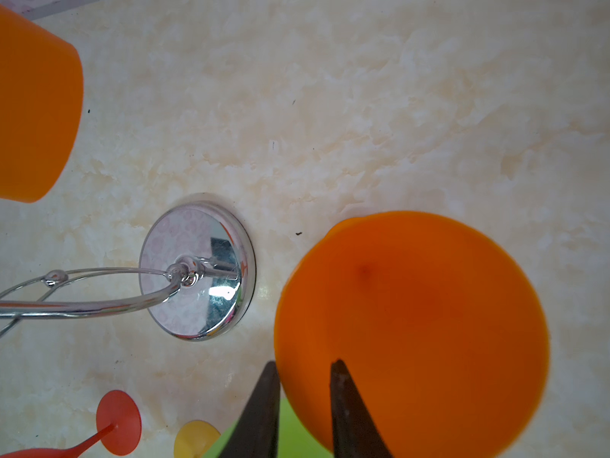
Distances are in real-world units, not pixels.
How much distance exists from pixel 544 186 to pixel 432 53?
0.483 ft

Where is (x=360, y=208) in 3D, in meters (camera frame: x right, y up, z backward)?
(0.054, 0.019, -0.254)

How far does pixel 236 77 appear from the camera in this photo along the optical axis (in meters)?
0.298

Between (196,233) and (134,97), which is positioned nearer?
(196,233)

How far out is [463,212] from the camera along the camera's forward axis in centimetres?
23.0

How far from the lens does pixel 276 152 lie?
28.0cm

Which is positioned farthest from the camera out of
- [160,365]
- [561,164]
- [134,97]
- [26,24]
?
[134,97]

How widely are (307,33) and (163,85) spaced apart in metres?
0.193

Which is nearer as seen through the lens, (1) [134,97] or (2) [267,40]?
(2) [267,40]

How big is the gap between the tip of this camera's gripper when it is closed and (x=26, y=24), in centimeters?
18.5

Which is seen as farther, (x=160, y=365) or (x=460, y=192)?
(x=160, y=365)

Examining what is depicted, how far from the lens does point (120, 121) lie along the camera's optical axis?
1.129 ft

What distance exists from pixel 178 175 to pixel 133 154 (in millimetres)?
79

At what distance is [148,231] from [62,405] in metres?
0.268

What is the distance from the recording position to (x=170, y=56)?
0.325m

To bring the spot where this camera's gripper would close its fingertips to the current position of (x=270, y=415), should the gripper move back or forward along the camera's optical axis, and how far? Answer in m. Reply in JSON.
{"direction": "back", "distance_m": 0.025}

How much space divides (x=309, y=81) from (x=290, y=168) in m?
0.089

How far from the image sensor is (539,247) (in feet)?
0.703

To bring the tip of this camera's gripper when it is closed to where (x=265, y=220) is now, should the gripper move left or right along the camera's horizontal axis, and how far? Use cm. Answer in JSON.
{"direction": "left", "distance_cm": 4.1}

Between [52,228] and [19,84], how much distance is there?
1.220ft

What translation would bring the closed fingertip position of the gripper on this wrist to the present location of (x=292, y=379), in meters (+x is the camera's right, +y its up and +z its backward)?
(-0.003, 0.000, 0.001)

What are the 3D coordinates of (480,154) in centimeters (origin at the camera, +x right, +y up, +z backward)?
(15.5, 6.1, -22.8)

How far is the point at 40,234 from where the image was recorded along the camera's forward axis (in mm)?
378

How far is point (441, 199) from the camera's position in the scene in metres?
0.235

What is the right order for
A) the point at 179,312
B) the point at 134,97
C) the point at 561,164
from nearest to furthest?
the point at 561,164 < the point at 179,312 < the point at 134,97

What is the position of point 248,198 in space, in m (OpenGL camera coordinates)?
(-0.064, 0.032, -0.287)

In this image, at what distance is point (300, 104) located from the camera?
10.84 inches
